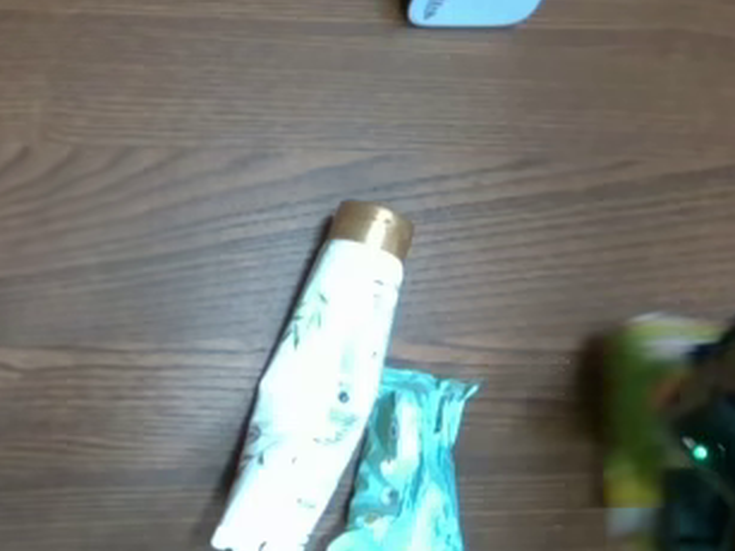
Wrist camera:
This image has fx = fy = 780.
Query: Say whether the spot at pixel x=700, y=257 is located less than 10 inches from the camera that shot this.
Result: No.
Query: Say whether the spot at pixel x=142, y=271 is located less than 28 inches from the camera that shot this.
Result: Yes.
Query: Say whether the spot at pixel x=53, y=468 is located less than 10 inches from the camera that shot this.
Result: No.
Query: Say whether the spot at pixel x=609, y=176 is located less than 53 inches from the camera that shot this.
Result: Yes.
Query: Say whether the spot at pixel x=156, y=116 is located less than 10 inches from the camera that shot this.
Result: No.
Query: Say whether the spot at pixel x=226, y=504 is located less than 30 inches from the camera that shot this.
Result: Yes.
